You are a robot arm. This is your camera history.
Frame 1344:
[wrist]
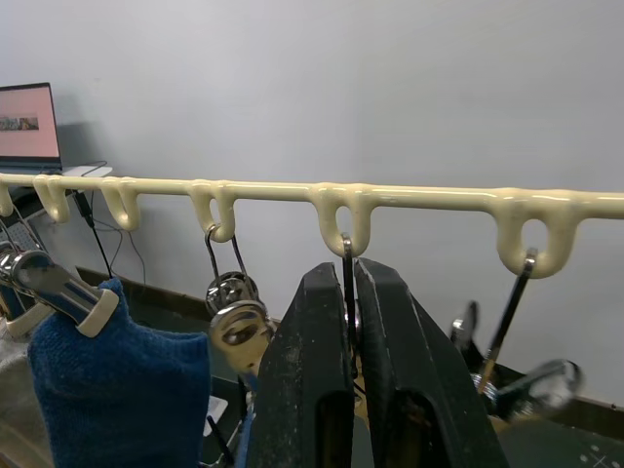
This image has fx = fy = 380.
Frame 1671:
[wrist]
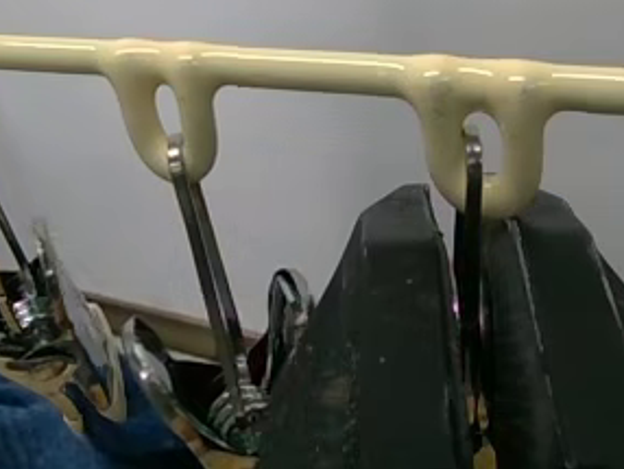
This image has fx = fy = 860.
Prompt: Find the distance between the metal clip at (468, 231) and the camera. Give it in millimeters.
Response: 87 mm

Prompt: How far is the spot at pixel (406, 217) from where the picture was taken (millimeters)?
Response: 85 mm

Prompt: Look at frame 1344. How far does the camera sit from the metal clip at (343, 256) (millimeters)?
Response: 114 mm

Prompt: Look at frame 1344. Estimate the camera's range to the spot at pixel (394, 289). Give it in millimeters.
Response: 80 mm

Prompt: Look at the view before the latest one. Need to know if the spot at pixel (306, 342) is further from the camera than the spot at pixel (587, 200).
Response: no

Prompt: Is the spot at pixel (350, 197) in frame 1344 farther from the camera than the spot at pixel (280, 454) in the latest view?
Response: yes

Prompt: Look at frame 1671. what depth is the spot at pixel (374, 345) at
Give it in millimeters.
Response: 72 mm

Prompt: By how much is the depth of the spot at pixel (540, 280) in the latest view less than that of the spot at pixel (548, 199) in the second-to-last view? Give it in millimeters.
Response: 26 mm

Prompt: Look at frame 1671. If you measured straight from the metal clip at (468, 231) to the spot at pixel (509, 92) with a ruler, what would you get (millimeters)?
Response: 15 mm

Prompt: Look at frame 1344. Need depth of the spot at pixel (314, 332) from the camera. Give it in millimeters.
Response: 70 mm

